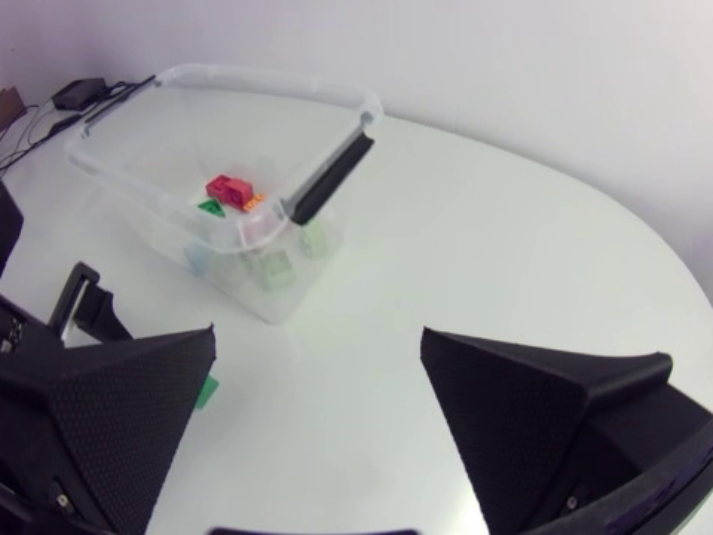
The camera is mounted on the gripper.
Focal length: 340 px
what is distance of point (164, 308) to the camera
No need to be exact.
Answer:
0.33 m.
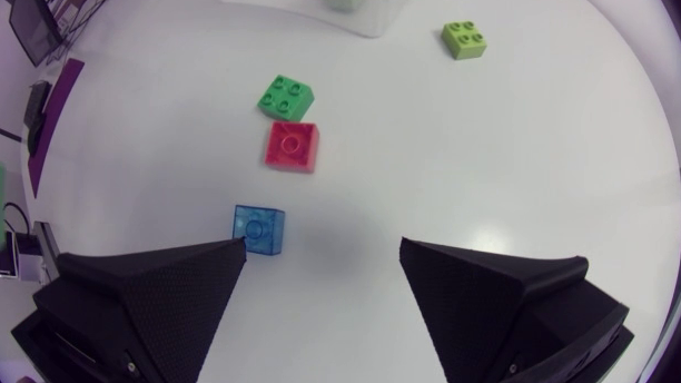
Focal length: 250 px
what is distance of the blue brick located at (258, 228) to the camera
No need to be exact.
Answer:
0.16 m.
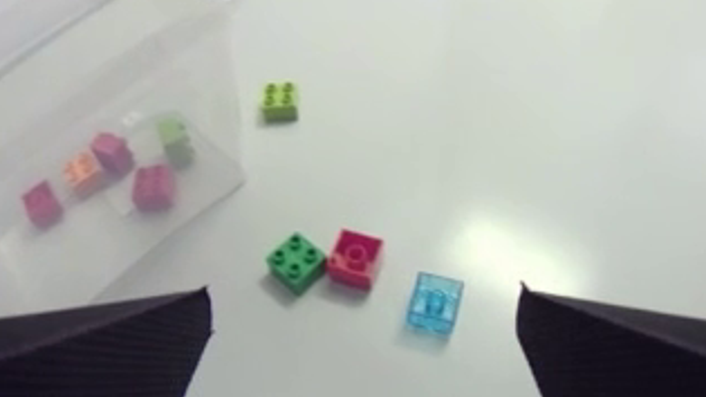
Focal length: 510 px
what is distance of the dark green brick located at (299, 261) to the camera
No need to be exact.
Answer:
0.35 m.
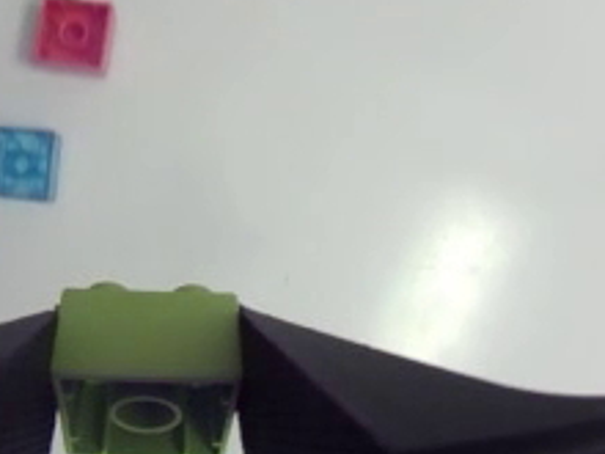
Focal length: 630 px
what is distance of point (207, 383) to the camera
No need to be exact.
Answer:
0.10 m.
